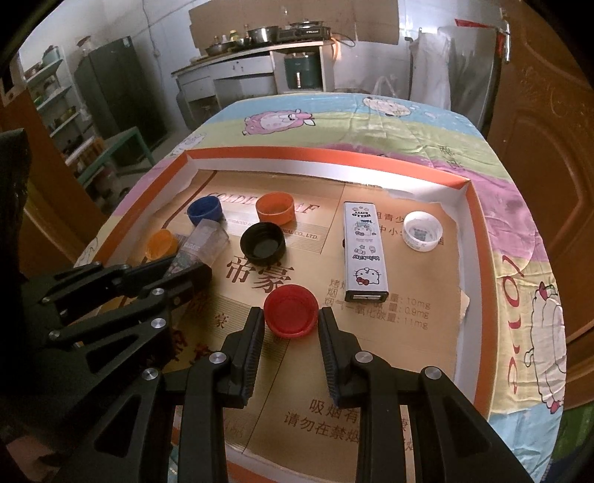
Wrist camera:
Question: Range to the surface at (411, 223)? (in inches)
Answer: 5.9 inches.

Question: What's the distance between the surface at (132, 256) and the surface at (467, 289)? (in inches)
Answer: 11.1 inches.

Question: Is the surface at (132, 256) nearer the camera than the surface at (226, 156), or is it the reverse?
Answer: The surface at (132, 256).

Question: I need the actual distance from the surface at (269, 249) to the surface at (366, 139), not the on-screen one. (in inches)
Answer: 7.9 inches.

